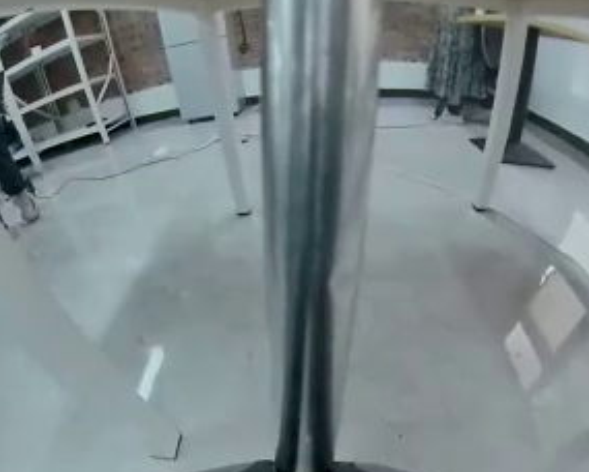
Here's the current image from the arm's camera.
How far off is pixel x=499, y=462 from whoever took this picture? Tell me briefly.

0.37 metres or so.

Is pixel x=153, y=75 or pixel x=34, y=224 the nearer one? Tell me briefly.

It's pixel x=34, y=224.

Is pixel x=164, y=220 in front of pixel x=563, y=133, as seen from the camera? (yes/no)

yes

